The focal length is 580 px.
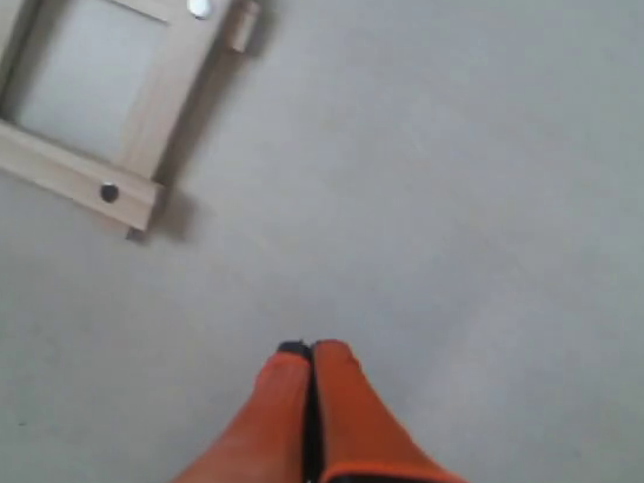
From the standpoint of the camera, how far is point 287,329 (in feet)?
0.733

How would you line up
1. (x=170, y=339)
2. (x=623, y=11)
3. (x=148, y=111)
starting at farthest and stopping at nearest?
1. (x=170, y=339)
2. (x=148, y=111)
3. (x=623, y=11)

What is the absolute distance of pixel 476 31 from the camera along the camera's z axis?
198mm

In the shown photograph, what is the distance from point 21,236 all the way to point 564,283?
211mm

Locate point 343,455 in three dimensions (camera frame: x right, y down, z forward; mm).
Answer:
(3, 28, 77)

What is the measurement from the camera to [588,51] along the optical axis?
0.192 m

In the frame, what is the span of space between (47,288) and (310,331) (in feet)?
0.366

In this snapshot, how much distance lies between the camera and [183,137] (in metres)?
0.222

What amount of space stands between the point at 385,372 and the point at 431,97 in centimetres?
10.2

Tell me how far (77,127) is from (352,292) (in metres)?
0.126

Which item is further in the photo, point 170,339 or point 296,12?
point 170,339

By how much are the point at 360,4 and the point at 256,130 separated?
5.8 cm

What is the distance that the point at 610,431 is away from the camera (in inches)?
8.08

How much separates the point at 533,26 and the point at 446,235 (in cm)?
7.5

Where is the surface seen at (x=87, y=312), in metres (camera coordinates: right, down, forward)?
(-0.096, 0.029, 0.239)

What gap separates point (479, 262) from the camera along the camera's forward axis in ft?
0.678

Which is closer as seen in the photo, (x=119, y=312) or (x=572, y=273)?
(x=572, y=273)

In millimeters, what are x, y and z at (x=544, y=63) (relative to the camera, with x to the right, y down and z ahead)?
(74, -60, 195)

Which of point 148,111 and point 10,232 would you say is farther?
point 10,232

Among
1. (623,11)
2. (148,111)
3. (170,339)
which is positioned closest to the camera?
(623,11)

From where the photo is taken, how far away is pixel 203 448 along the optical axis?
0.237 metres

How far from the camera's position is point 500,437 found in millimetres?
213

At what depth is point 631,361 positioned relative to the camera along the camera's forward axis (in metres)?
0.201
